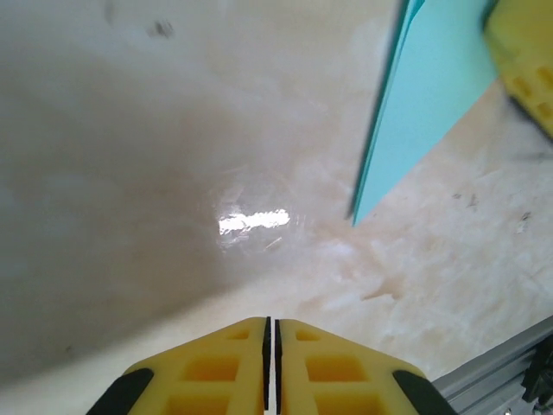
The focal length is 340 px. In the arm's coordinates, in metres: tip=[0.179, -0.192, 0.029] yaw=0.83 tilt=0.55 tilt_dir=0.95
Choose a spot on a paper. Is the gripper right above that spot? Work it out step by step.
Paper: pixel (441, 69)
Spot straight below the gripper: (241, 296)
Error right in the image ≈ 0.077 m
Error up in the image ≈ 0.068 m
Image right, in the arm's axes = (cos(yaw), sin(yaw)) = (cos(0.83), sin(0.83)) = (0.675, 0.738)
Image up, in the arm's axes = (-sin(yaw), cos(yaw)) = (-0.738, 0.675)
Move = error right * image right + error up * image up = 0.077 * (0.675, 0.738) + 0.068 * (-0.738, 0.675) = (0.002, 0.103) m
Target = tip + move = (0.179, -0.192) + (0.002, 0.103) = (0.181, -0.089) m
Distance to move = sqrt(0.002^2 + 0.103^2) = 0.103 m
Lined up (within 0.02 m)? 0.103 >= 0.02, so no
